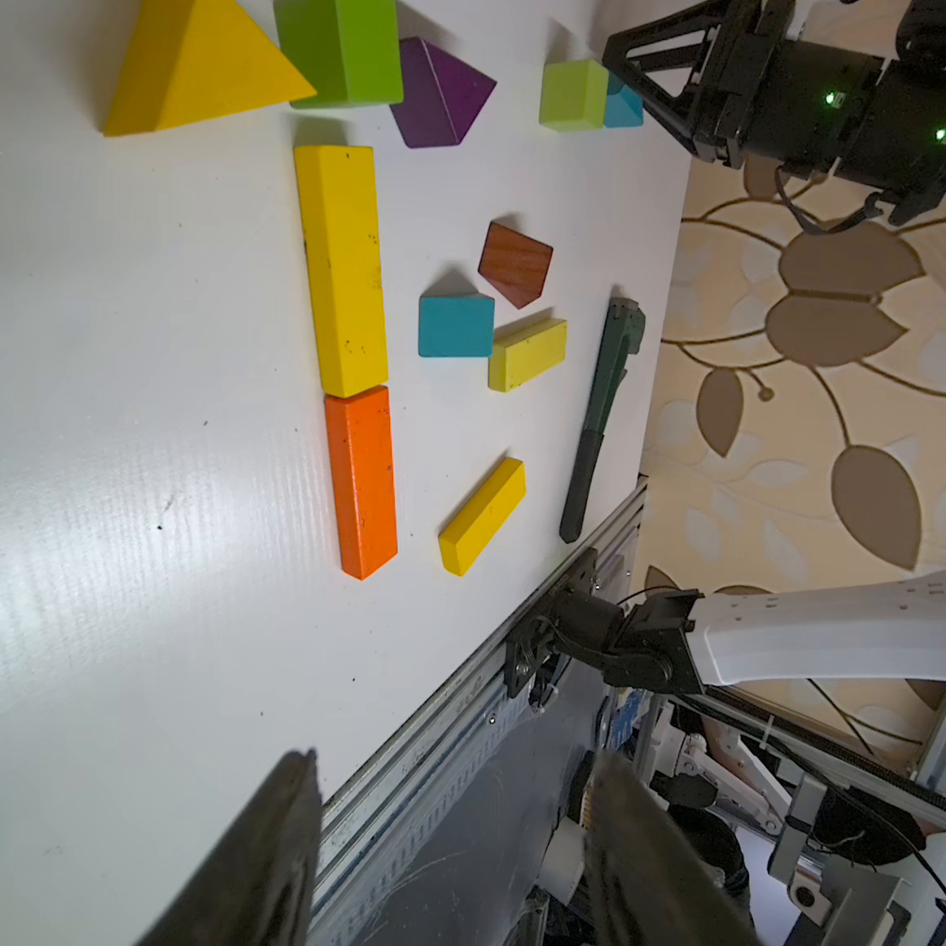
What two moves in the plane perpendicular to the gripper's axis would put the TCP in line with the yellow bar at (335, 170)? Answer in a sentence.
Move 0.045 meters to the left and 0.090 meters up.
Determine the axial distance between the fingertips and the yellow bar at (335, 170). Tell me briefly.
The yellow bar at (335, 170): 0.170 meters.
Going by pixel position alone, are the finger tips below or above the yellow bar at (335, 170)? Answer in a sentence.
The finger tips appear below the yellow bar at (335, 170) in the image.
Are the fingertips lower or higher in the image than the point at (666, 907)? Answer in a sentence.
The fingertips are higher in the image.
